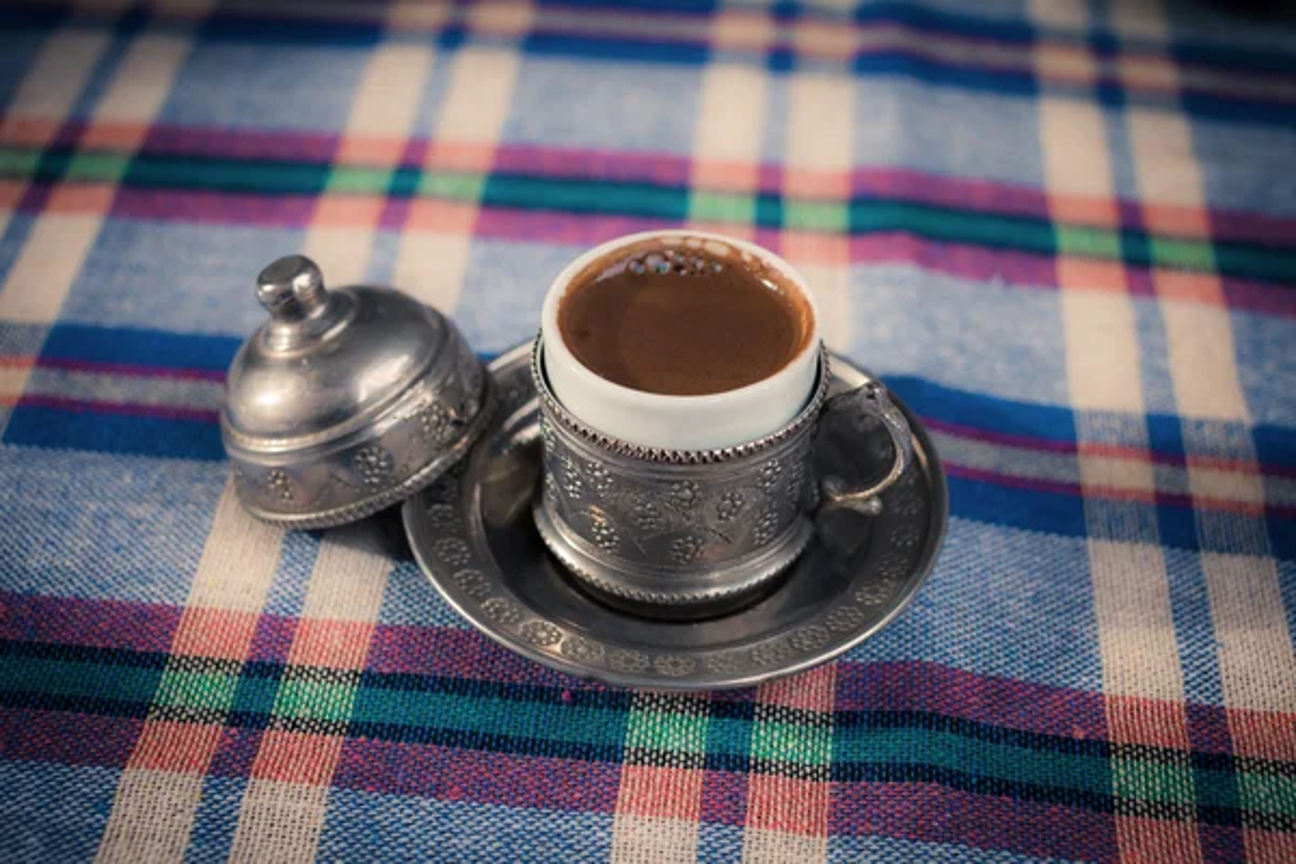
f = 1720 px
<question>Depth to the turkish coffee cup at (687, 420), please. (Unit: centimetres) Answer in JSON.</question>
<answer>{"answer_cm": 34.3}</answer>
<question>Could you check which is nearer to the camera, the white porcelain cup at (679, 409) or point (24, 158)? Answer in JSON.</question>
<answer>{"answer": "white porcelain cup at (679, 409)"}</answer>
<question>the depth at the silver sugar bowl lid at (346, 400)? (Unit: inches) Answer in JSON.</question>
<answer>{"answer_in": 14.8}</answer>
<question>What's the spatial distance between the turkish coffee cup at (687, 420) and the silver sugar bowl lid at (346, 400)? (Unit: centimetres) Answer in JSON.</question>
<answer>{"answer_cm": 8.2}</answer>
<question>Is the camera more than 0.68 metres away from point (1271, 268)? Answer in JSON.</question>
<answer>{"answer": false}</answer>
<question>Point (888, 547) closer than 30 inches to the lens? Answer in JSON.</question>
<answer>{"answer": true}</answer>
